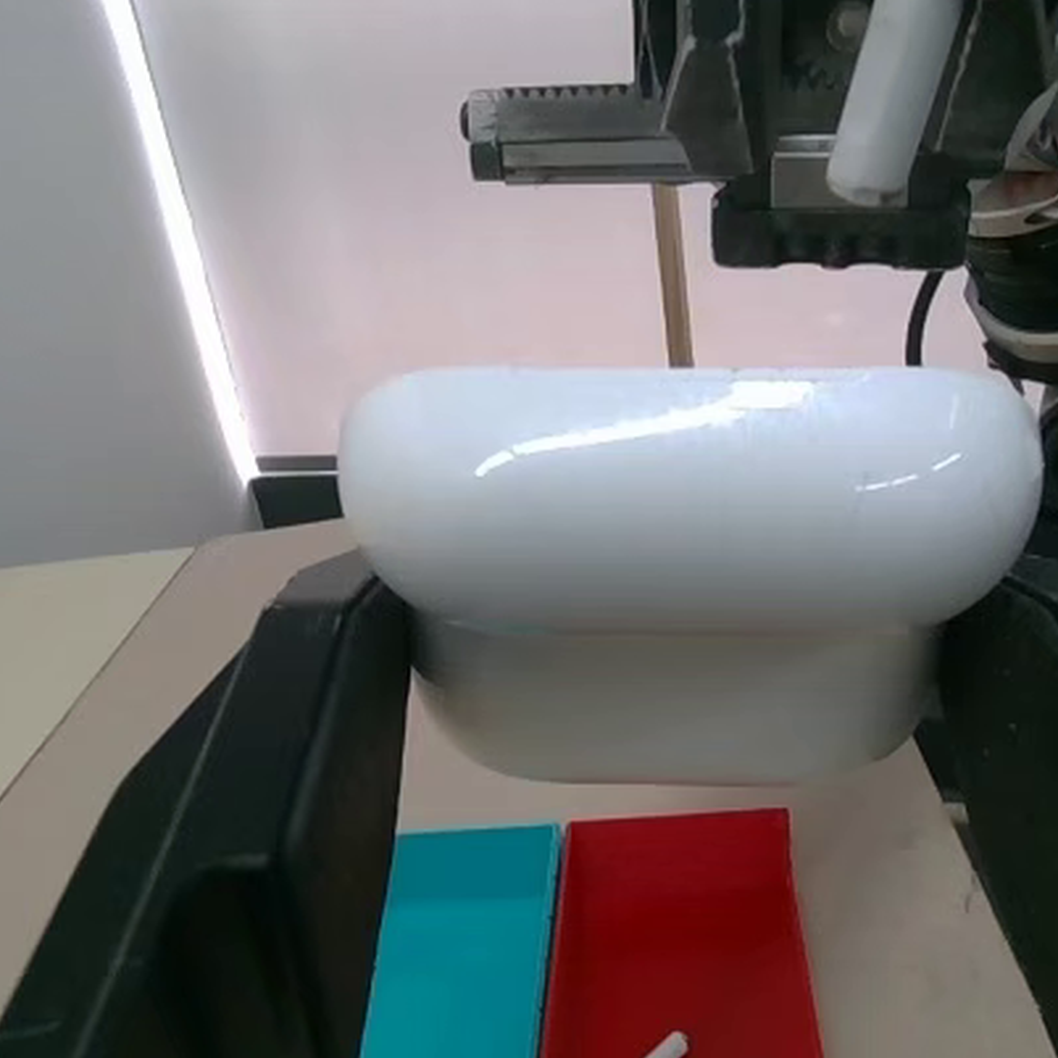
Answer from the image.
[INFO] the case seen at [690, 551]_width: 4.8 cm
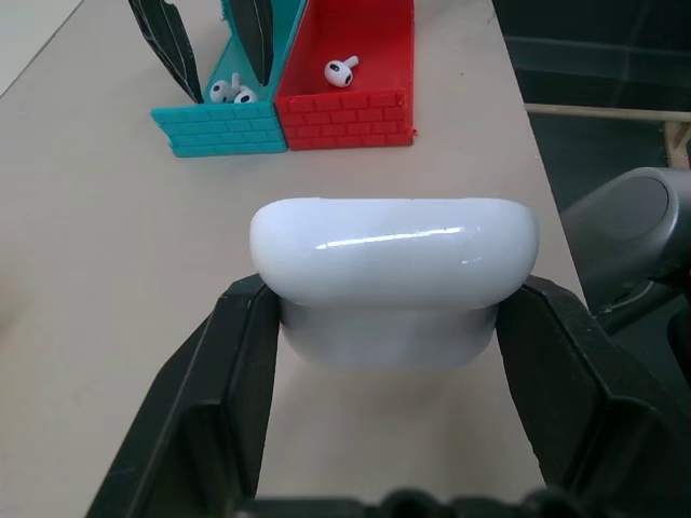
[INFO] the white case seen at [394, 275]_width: 4.7 cm
